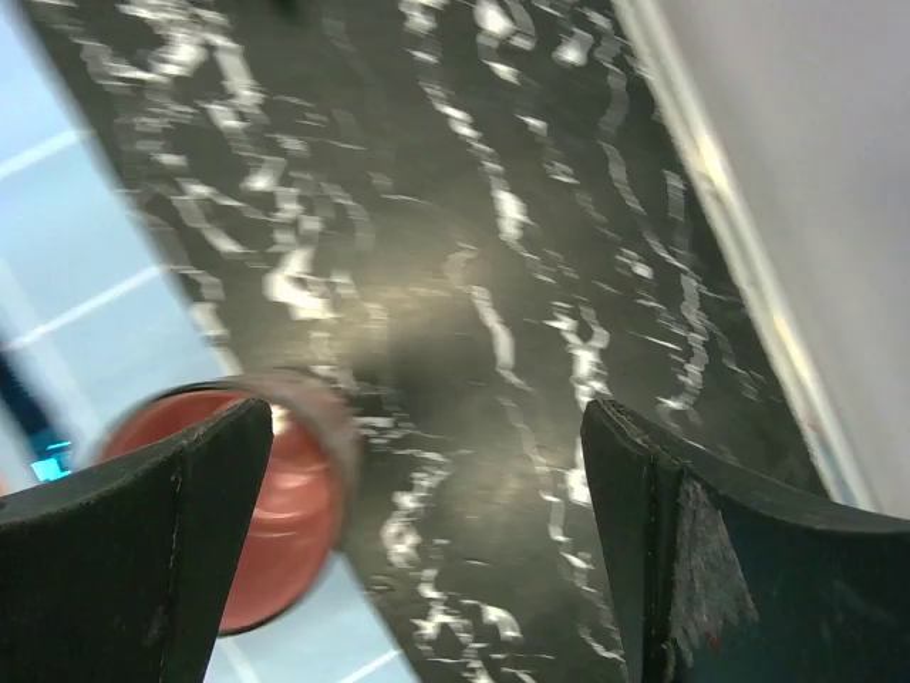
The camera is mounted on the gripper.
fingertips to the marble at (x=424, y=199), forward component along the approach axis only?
About 179 mm.
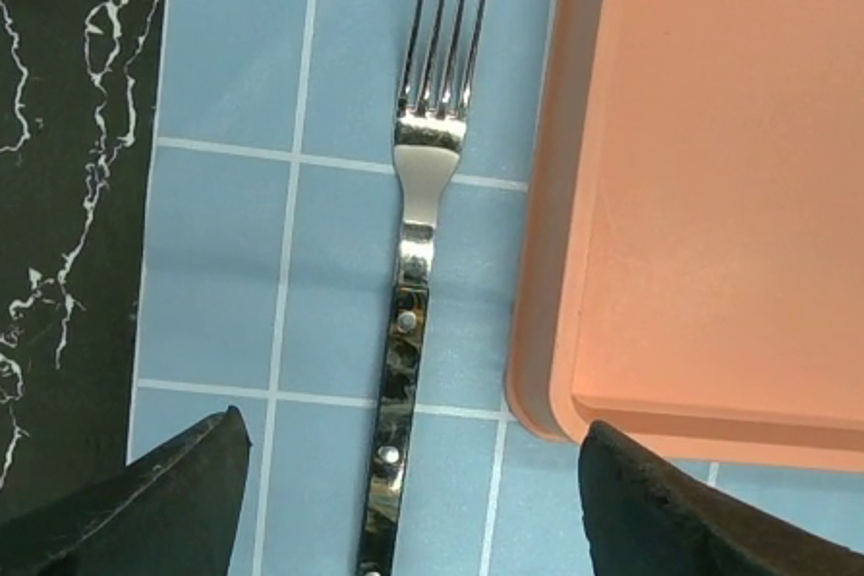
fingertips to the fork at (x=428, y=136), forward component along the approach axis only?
About 135 mm.
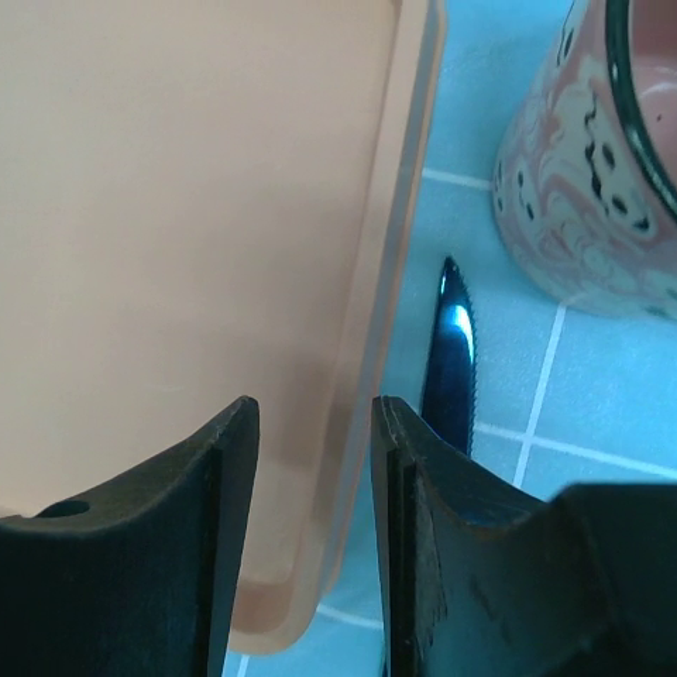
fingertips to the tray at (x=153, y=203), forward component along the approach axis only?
About 74 mm.
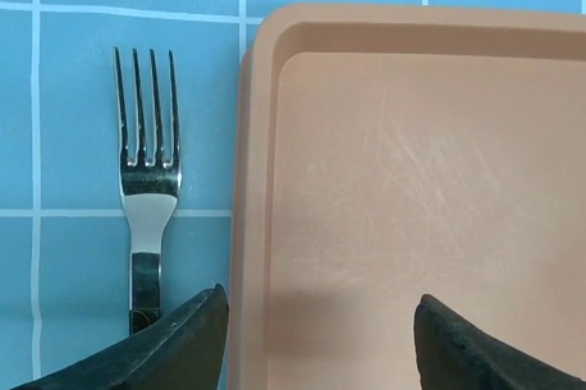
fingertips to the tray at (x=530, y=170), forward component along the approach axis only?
About 83 mm.
